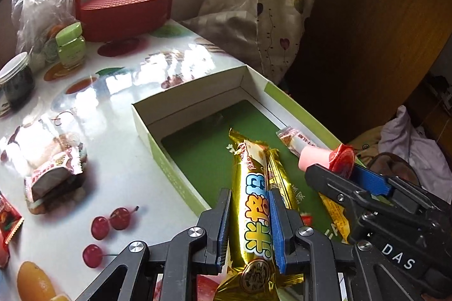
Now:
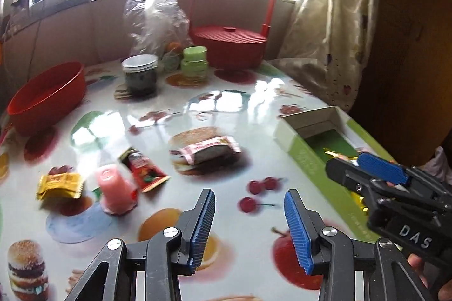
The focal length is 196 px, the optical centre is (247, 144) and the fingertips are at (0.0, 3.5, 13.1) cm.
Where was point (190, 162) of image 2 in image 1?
[30, 199]
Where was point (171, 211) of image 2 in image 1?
[30, 264]
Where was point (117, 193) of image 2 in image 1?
out of view
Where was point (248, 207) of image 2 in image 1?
[93, 260]
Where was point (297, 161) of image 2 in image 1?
[164, 172]
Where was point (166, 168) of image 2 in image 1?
[21, 206]
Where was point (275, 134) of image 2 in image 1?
[137, 129]
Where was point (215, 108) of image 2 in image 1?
[75, 102]
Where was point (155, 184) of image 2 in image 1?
[13, 231]
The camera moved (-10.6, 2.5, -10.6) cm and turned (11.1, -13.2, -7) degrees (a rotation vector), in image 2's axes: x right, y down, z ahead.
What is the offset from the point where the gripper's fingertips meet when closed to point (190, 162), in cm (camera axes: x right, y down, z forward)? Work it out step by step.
Same point in image 1: (30, 199)
Lens distortion: too large to triangulate
Depth by eye ≈ 22.1 cm
Right of the camera ≈ -6.7 cm
Down from the camera ≈ 2.1 cm
From the fingertips = (right, down, depth) - fingertips = (-6.7, 2.1, 22.1) - (0.0, 3.5, 13.1) = (-6.7, -1.4, 9.0) cm
Between the fingers? no
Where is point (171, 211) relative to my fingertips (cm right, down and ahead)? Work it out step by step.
Same point in image 1: (30, 264)
Lens distortion: too large to triangulate
Depth by eye ≈ 18.5 cm
Right of the camera ≈ -7.9 cm
Down from the camera ≈ 7.0 cm
From the fingertips = (right, down, depth) - fingertips = (-7.9, 7.0, 18.5) - (0.0, 3.5, 13.1) = (-7.9, 3.5, 5.4) cm
Between the fingers? no
